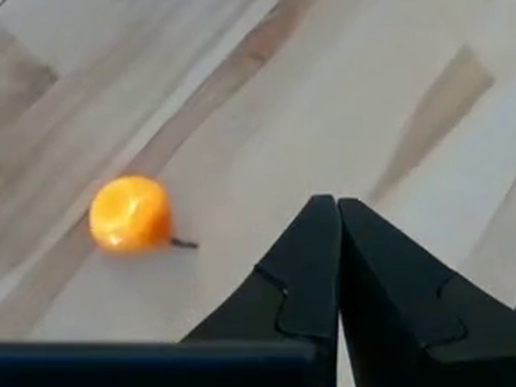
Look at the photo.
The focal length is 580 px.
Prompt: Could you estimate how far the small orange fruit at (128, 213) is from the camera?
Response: about 220 mm

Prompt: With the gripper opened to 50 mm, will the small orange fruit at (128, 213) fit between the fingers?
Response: yep

